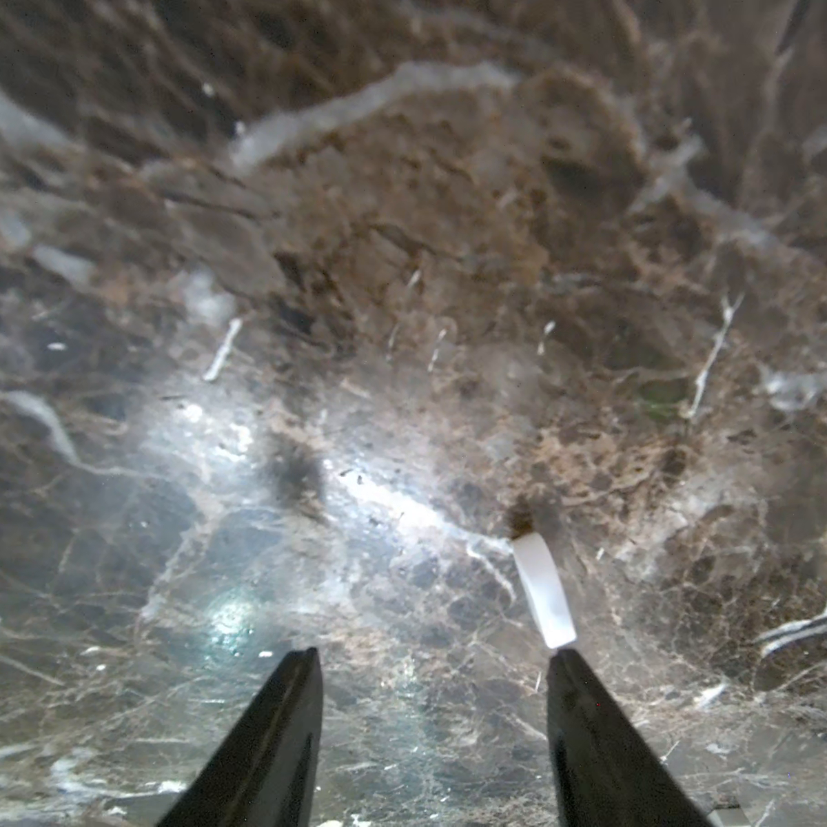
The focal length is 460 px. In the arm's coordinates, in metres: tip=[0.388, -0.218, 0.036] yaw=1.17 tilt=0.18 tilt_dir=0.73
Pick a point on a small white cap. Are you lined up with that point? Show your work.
Small white cap: pixel (539, 573)
Spot straight below the gripper: (414, 581)
Gap right in the image ≈ 0.026 m
Gap up in the image ≈ 0.014 m
Image right, in the arm's axes = (cos(yaw), sin(yaw)) = (cos(1.17), sin(1.17)) = (0.390, 0.921)
Image up, in the arm's axes = (-sin(yaw), cos(yaw)) = (-0.921, 0.390)
Move = gap right × image right + gap up × image up = 0.026 × (0.390, 0.921) + 0.014 × (-0.921, 0.390) = (-0.003, 0.029) m
New position = tip + move = (0.388, -0.218) + (-0.003, 0.029) = (0.385, -0.189) m
Length of the move = √((-0.003)² + 0.029²) = 0.029 m
Lined up (within 0.02 m)? 0.029 ≥ 0.02, so no
